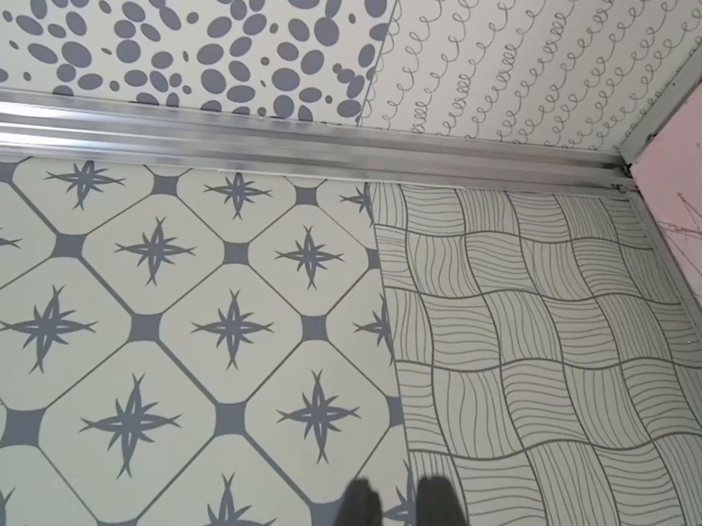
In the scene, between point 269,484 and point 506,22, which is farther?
point 506,22

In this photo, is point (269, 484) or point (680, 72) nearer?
point (269, 484)

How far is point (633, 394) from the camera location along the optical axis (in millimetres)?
442

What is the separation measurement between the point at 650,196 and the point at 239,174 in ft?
1.197

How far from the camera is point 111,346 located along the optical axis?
14.75 inches

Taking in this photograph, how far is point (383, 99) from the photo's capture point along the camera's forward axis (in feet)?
1.537

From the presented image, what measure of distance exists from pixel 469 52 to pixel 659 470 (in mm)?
331

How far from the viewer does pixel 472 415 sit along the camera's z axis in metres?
0.403

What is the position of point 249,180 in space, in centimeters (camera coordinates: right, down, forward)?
(-8.3, -6.7, 47.3)

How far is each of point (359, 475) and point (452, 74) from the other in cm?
29.6

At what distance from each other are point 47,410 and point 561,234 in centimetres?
42.6

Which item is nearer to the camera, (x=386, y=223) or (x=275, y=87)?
(x=275, y=87)

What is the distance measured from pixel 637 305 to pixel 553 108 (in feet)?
0.608

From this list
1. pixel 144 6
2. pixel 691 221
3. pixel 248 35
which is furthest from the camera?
pixel 691 221

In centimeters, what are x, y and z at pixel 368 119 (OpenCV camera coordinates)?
(1.7, -12.1, 48.6)

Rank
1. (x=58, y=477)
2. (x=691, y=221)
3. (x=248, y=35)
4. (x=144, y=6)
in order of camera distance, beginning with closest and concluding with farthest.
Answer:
(x=58, y=477) < (x=144, y=6) < (x=248, y=35) < (x=691, y=221)

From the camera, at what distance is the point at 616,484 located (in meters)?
0.398

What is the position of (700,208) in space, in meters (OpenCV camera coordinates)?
(0.286, -0.042, 0.432)

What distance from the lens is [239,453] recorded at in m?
0.357

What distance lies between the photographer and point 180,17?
0.389m

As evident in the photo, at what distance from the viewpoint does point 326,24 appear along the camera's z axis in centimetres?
40.3

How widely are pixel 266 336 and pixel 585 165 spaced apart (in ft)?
1.159

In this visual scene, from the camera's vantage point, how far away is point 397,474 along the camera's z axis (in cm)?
36.9
